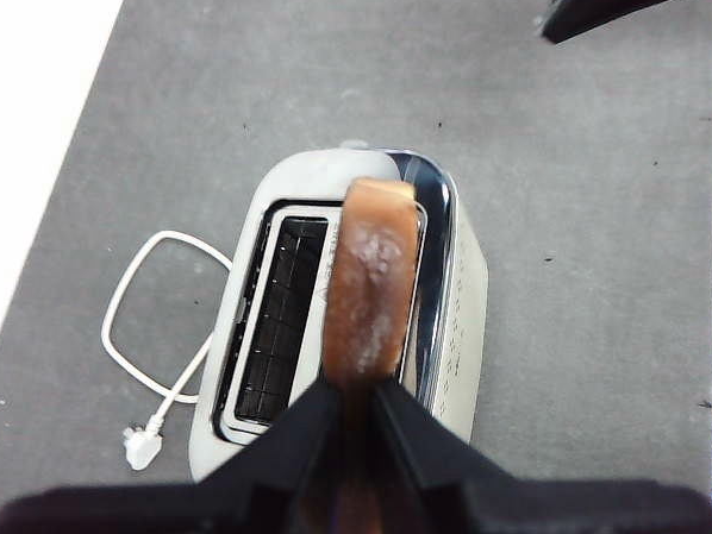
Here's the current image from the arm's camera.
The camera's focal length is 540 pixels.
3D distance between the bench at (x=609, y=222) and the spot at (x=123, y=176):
0.585 m
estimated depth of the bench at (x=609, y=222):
0.481 m
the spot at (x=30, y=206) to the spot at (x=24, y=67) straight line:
0.181 m
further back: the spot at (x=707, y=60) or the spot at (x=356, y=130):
the spot at (x=356, y=130)
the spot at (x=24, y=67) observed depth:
0.709 m
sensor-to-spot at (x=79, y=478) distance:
0.593 m
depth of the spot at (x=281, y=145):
0.640 m
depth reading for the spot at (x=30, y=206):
0.728 m
